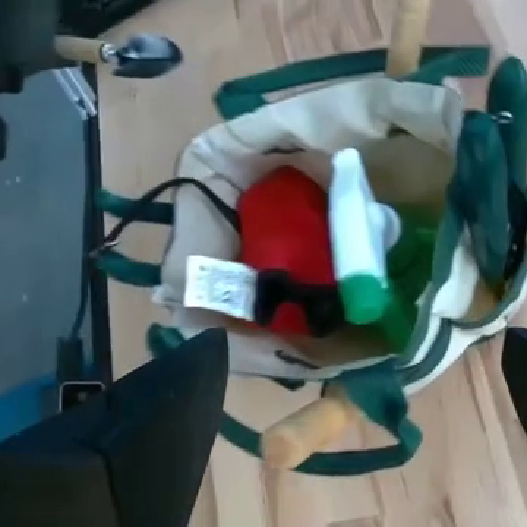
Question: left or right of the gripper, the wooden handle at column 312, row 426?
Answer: Left

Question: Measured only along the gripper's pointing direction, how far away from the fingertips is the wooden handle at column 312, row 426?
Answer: Around 1.7in

